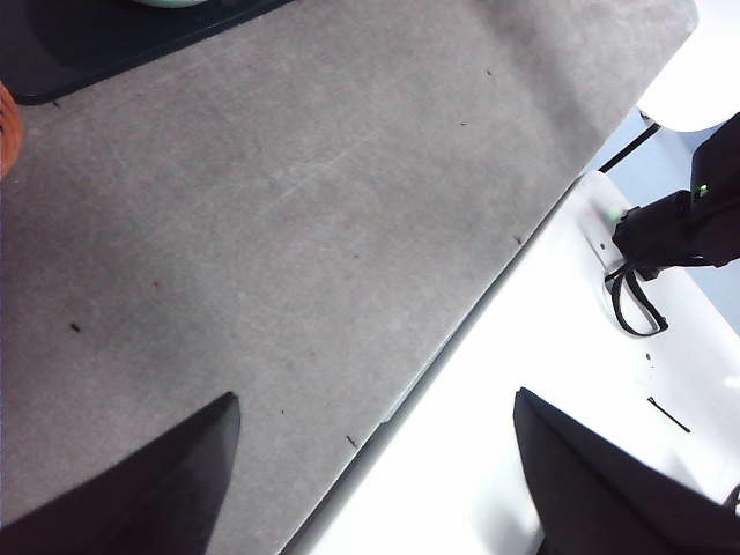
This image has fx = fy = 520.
| pixel [458, 226] depth value | 40 cm |
| camera depth of pixel [216, 73] | 33 cm |
| pixel [350, 442] depth estimate | 31 cm |
| pixel [249, 185] depth estimate | 32 cm |
| 3D dist pixel [216, 73] to pixel [249, 185] | 8 cm |
| pixel [137, 468] distance from viewpoint | 9 cm |
